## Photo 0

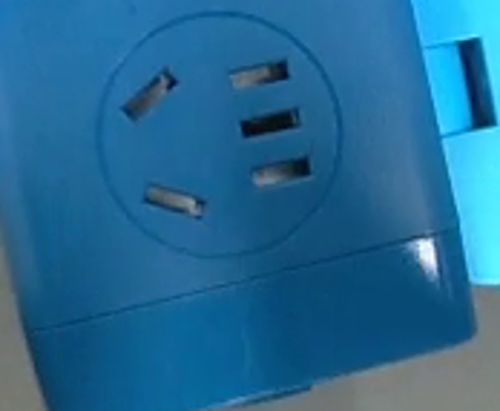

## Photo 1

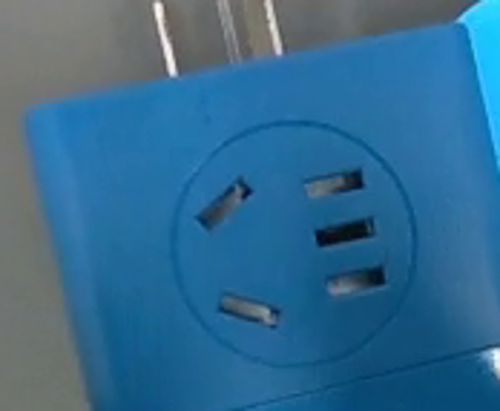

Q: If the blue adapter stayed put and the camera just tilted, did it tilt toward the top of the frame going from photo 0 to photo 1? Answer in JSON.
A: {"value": "yes"}
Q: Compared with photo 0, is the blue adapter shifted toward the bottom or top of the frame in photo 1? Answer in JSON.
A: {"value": "bottom"}
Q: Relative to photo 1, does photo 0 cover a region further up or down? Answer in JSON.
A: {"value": "down"}
